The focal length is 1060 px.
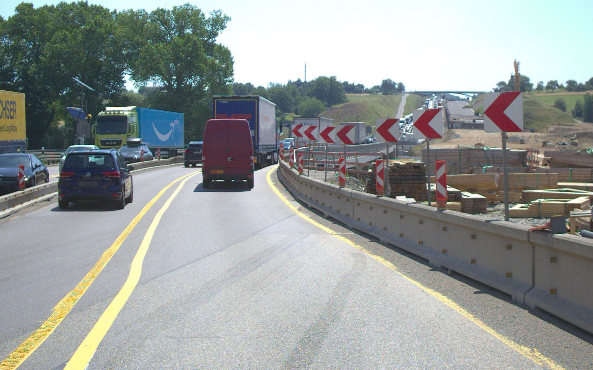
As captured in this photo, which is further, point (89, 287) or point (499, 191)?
point (499, 191)

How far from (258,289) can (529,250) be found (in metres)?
3.18

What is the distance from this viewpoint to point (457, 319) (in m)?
10.2

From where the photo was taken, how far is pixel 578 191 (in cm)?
3756

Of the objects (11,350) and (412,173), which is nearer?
(11,350)

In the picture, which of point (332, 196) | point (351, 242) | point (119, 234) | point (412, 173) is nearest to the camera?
point (351, 242)

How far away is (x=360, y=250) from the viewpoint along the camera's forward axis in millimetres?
17569

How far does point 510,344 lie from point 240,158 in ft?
99.8

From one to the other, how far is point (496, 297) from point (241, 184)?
98.5 feet

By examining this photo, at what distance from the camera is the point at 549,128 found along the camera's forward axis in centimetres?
1303

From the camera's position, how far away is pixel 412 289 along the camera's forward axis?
12401mm

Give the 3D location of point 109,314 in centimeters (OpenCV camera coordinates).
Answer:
(-183, 132, 1048)

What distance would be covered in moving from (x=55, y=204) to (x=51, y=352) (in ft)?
73.2

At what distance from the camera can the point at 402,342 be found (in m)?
8.92

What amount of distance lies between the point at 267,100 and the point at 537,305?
47.5m

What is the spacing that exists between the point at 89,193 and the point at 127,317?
58.2ft

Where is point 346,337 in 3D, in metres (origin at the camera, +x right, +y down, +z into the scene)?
(0.44, 1.34, 9.11)

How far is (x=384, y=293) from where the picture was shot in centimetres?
1215

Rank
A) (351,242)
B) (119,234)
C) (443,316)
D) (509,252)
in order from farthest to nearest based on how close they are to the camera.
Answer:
(119,234) → (351,242) → (509,252) → (443,316)

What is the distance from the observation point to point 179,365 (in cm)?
797

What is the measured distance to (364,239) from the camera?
19.8 m

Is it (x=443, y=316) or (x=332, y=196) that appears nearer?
(x=443, y=316)

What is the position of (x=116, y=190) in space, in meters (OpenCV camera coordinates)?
(-4.68, 0.24, 27.85)
